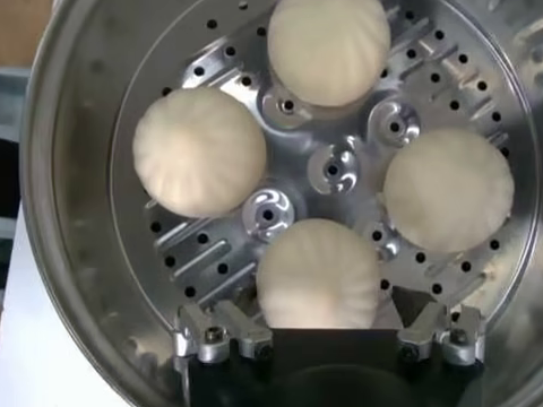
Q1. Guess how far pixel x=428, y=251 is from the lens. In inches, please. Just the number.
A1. 9.2

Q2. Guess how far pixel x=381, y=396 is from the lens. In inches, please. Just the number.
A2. 4.7

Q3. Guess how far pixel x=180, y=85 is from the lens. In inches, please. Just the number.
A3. 9.9

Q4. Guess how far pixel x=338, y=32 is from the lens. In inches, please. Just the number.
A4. 7.9

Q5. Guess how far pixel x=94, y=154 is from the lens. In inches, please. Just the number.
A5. 8.8

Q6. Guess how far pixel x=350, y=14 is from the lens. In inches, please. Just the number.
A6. 7.9

